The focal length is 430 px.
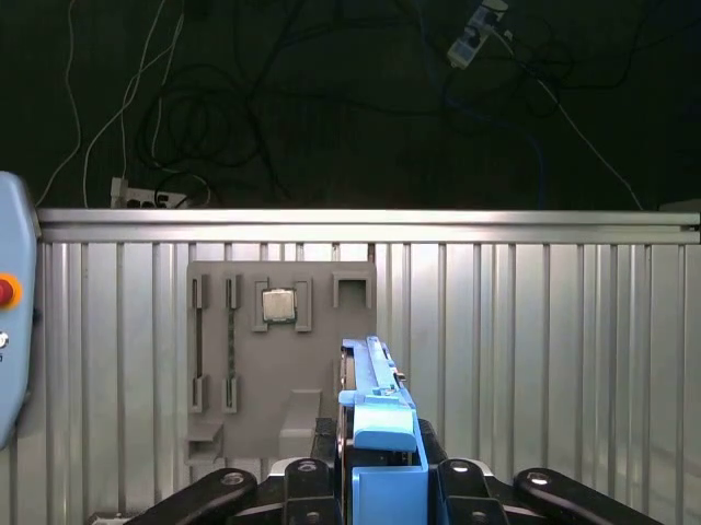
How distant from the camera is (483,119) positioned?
1313 mm

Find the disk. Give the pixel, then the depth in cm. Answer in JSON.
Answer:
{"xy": [370, 378], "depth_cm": 16.8}

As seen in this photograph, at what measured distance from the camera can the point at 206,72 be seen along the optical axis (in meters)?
1.300

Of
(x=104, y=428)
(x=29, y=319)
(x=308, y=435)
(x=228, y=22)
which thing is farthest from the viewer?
(x=228, y=22)

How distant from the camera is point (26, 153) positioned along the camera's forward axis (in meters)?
1.301

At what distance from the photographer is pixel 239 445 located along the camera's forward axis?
1.562ft

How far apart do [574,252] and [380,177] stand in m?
0.873

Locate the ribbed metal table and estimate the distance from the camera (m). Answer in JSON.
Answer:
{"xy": [548, 361], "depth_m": 0.492}

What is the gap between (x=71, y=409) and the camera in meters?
0.478

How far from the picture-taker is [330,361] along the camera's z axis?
0.475 metres

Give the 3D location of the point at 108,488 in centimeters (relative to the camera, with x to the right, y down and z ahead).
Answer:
(-27.1, 24.7, 48.0)

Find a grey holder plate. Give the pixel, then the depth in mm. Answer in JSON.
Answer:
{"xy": [246, 404], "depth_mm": 476}

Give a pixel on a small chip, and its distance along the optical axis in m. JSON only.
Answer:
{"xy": [278, 306], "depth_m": 0.462}

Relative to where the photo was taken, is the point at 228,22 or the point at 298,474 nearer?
the point at 298,474

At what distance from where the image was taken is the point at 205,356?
47.2 centimetres

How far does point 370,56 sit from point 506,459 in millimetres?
1185

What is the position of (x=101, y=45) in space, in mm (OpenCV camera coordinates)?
(-758, -679, 1302)

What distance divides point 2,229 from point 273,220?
10.78 inches

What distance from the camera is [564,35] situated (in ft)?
4.289

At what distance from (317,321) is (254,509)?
0.375 meters

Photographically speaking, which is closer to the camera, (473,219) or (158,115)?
(473,219)
